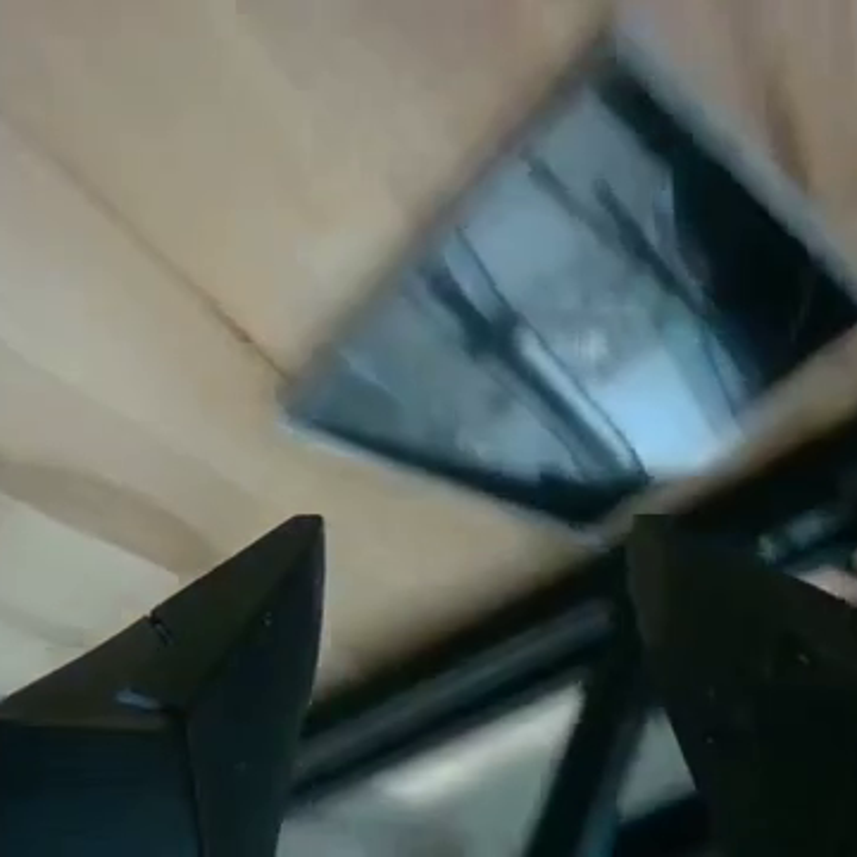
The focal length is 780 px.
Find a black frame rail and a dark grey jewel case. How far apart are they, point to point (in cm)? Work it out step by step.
Black frame rail: at (498, 679), depth ≈ 33.1 cm
Dark grey jewel case: at (582, 296), depth ≈ 22.3 cm
Offset across the image ≈ 14.5 cm
Depth offset = 33.1 − 22.3 = 10.8 cm
Distance = √(offset across the image² + depth offset²) = √(14.5² + 10.8²) = 18.1 cm
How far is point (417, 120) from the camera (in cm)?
17.1
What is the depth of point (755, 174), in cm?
20.7
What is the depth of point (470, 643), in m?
0.338
